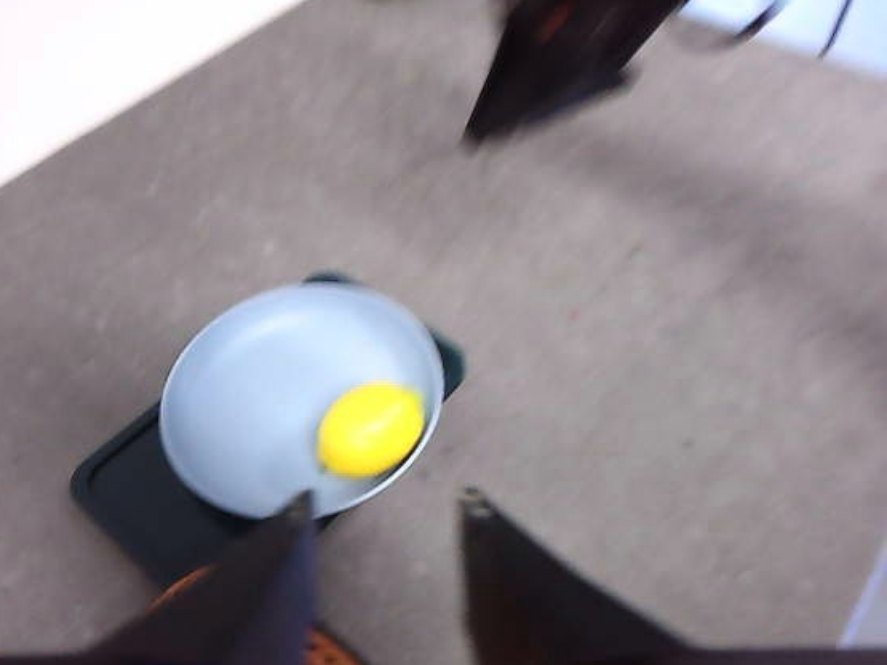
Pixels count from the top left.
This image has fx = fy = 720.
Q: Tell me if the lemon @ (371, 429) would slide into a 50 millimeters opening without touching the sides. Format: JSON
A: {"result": false}
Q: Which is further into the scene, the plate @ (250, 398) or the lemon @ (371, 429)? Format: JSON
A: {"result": "plate"}
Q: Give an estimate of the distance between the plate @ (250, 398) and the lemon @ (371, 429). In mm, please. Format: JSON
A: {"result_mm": 127}
